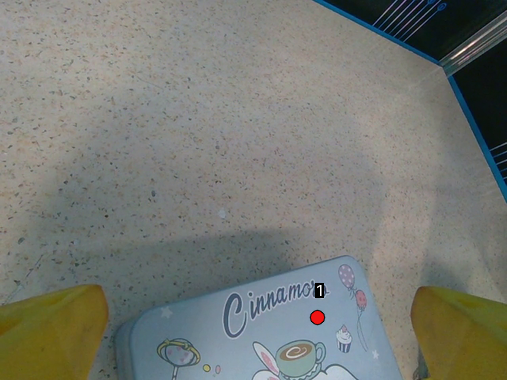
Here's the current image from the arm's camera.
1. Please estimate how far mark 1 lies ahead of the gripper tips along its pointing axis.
approximately 7.4cm
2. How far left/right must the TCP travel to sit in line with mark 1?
3.9cm to the right
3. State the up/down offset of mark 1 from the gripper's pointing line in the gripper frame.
9.2cm down
